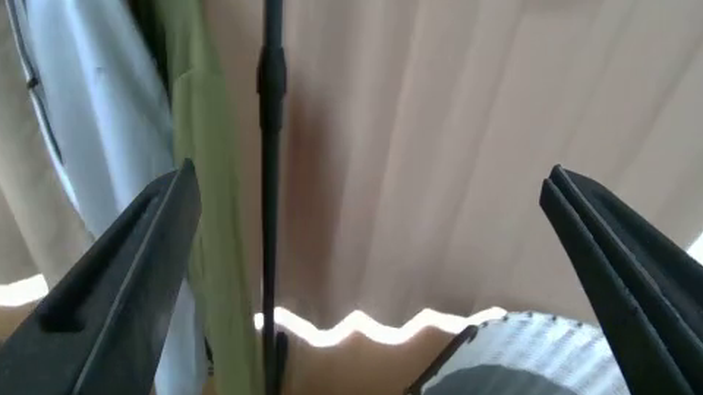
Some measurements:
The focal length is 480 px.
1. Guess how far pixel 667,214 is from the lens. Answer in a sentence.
It's 93.8 cm away.
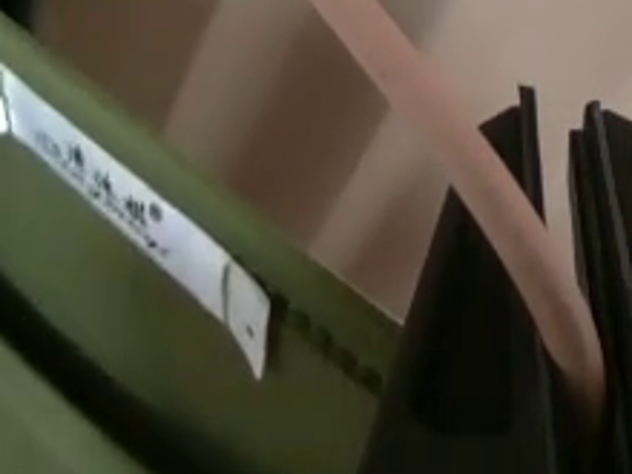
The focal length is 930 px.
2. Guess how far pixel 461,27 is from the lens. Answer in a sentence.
It's 64.6 cm away.
